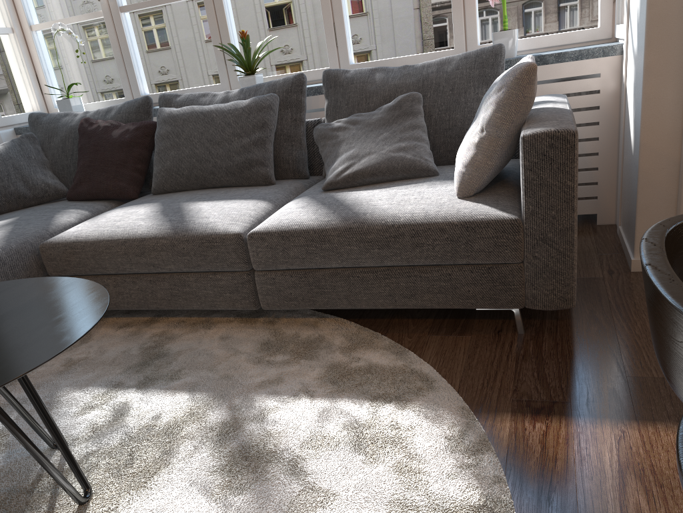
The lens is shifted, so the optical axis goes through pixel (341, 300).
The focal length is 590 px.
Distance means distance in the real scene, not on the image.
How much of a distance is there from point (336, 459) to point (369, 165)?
1276 millimetres

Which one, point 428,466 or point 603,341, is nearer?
point 428,466

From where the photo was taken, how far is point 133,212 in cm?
256

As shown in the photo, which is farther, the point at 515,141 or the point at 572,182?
the point at 515,141

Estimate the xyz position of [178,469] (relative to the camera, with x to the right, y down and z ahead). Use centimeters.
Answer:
(-42, 43, 152)

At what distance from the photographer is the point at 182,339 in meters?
2.28

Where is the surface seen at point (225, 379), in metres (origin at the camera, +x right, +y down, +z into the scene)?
(-0.38, 0.26, 1.93)

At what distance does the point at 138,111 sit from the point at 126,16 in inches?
1449

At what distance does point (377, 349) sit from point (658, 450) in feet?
2.93

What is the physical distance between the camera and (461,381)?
174cm

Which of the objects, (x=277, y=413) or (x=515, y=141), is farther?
(x=515, y=141)

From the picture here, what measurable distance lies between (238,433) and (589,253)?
1.73 metres

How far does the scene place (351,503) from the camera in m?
1.31

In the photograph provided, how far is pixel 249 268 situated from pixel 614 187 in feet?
5.88

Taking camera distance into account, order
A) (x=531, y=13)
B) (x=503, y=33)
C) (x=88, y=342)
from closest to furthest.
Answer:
(x=88, y=342) → (x=503, y=33) → (x=531, y=13)

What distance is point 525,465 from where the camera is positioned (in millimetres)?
1368

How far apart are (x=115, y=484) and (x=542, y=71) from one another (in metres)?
2.43

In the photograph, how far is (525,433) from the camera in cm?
147

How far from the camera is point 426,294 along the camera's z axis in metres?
1.98

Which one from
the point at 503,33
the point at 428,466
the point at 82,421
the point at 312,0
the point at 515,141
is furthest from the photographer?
the point at 312,0

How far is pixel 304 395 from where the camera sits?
5.83ft

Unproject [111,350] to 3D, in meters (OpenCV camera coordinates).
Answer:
(-0.89, 0.19, 2.29)

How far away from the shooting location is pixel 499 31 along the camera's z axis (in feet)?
9.08
